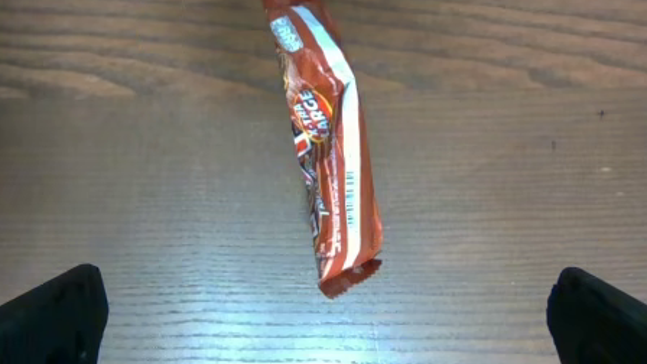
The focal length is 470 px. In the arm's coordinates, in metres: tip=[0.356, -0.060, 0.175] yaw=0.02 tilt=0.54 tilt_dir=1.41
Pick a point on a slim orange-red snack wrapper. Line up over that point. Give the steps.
Slim orange-red snack wrapper: pixel (322, 94)
Spot straight below the gripper: (290, 208)
Gap right in the image ≈ 0.016 m
Gap up in the image ≈ 0.065 m
Image right, in the arm's axes = (cos(yaw), sin(yaw)) = (cos(0.02), sin(0.02)) = (1.000, 0.020)
Image up, in the arm's axes = (-sin(yaw), cos(yaw)) = (-0.020, 1.000)
Move = gap right × image right + gap up × image up = 0.016 × (1.000, 0.020) + 0.065 × (-0.020, 1.000) = (0.015, 0.065) m
Target = tip + move = (0.356, -0.060) + (0.015, 0.065) = (0.371, 0.005) m
Length of the move = √(0.015² + 0.065²) = 0.067 m
Lined up already (within 0.02 m)? 0.067 ≥ 0.02, so no
